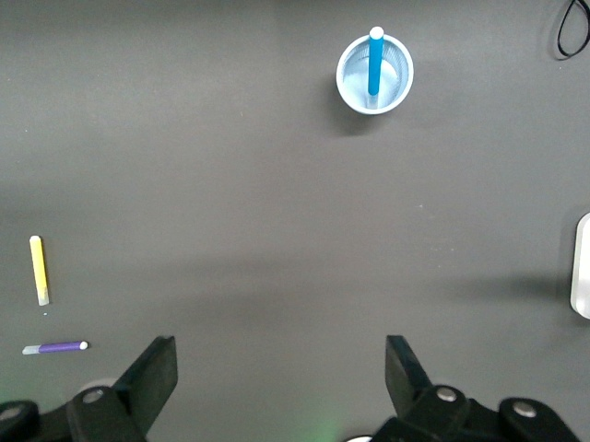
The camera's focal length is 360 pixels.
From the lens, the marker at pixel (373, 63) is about 43.1 centimeters away.
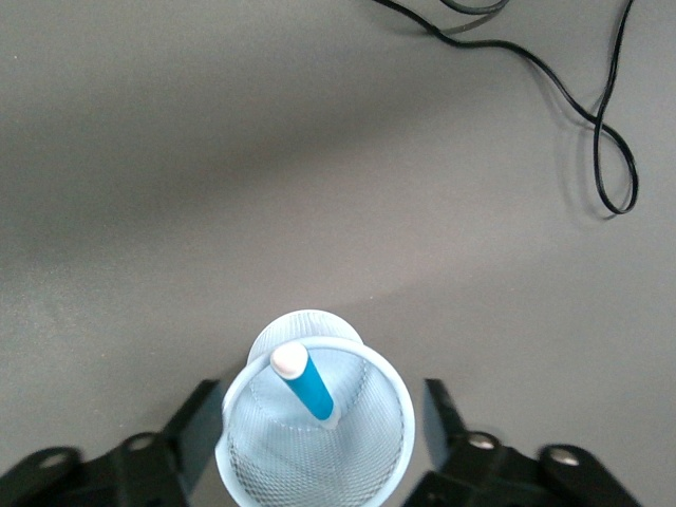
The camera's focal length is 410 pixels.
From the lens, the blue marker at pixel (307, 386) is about 17.5 centimeters away.
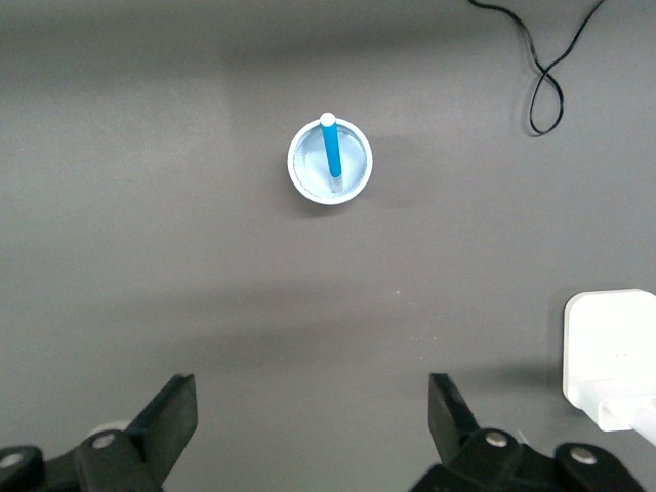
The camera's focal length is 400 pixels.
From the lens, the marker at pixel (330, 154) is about 44.2 centimeters away.
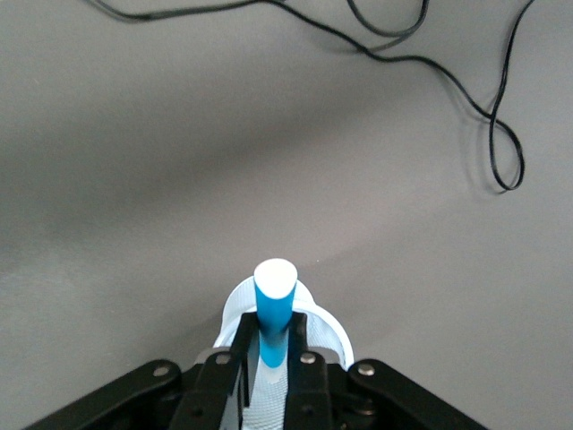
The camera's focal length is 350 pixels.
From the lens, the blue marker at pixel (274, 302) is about 12.4 centimeters away.
